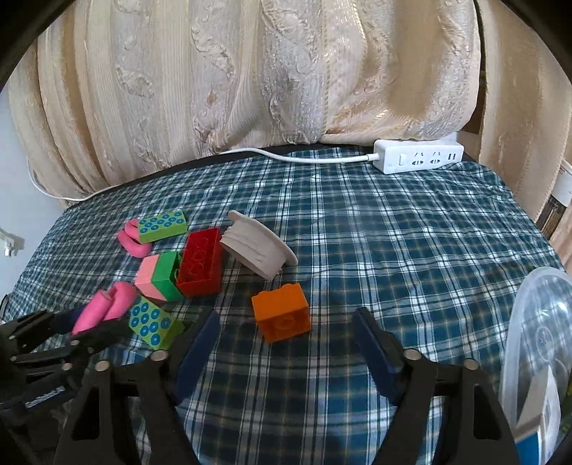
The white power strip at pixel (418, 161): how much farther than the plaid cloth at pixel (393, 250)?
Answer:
8.8 centimetres
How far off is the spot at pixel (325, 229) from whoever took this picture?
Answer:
21.2 centimetres
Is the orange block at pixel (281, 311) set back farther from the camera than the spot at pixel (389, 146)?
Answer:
No
